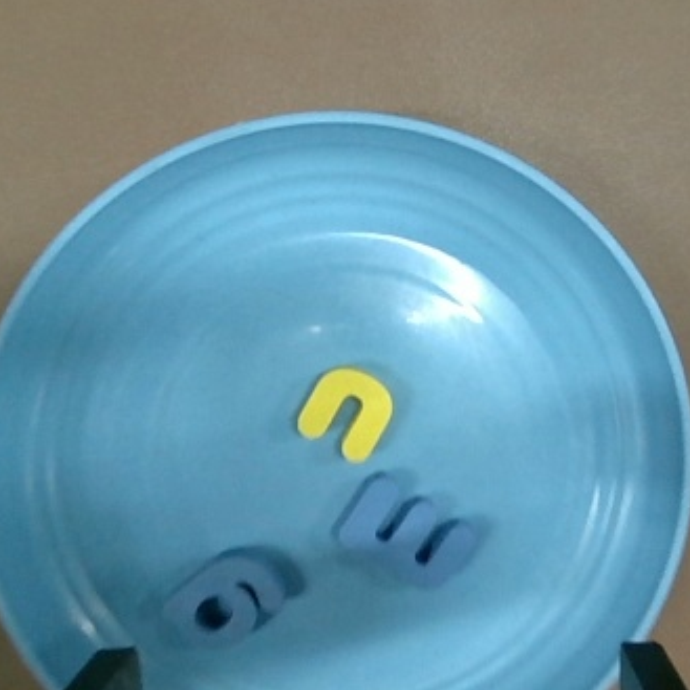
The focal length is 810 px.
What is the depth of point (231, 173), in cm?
21.8
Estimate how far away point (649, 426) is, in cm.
23.8
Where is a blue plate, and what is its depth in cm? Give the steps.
Position in the image: (286, 250)
Opposite edges: (58, 236), (607, 685)
Span in the image = √((607 − 58)² + (685 − 236)²) = 709 px
Physical span ≈ 19.5 cm
Depth = focal length × physical span ÷ span in the image = 810 × 19.5 ÷ 709 = 22.3 cm
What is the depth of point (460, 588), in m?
0.250
